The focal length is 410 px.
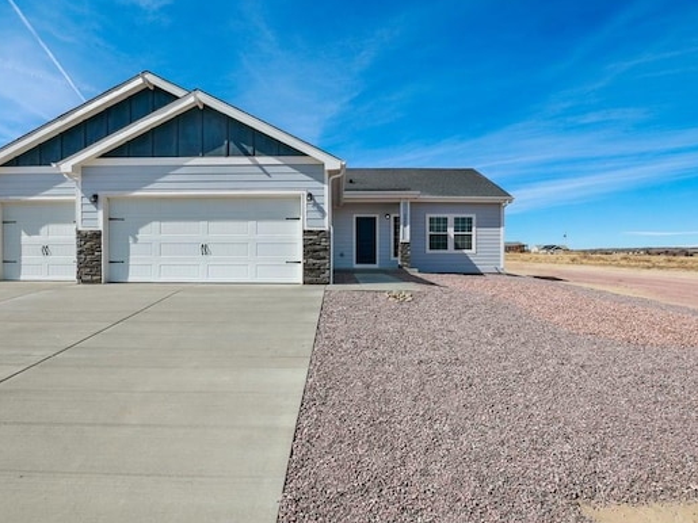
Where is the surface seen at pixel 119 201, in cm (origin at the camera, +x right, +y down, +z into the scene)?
(-567, -148, 1008)

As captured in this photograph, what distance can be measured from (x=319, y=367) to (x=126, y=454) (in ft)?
6.96

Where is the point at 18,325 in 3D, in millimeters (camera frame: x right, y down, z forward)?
(-4946, 966, 5990)

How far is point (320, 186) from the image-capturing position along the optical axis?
10.1 metres

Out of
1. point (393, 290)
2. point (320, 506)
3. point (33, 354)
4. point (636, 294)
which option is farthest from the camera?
point (636, 294)

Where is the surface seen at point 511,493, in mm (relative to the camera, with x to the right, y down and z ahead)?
(983, 1410, 2507)

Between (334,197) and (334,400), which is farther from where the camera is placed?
(334,197)

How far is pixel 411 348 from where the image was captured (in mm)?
5258

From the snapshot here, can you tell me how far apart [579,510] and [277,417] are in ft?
7.18

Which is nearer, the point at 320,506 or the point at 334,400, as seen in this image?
the point at 320,506

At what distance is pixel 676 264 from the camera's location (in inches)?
1377

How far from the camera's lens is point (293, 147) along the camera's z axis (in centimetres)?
988

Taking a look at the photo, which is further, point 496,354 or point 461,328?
point 461,328

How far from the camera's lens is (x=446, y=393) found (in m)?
3.95

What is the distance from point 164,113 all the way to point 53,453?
29.1 ft

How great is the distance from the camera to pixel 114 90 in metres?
11.3

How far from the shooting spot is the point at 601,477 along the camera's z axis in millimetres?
2700

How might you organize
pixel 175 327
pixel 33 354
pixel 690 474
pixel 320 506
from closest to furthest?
pixel 320 506 → pixel 690 474 → pixel 33 354 → pixel 175 327

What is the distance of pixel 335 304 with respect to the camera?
773 cm

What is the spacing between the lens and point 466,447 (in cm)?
301

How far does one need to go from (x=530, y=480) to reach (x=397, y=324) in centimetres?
380

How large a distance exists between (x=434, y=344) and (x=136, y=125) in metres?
8.73

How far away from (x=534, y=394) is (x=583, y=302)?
5967 mm
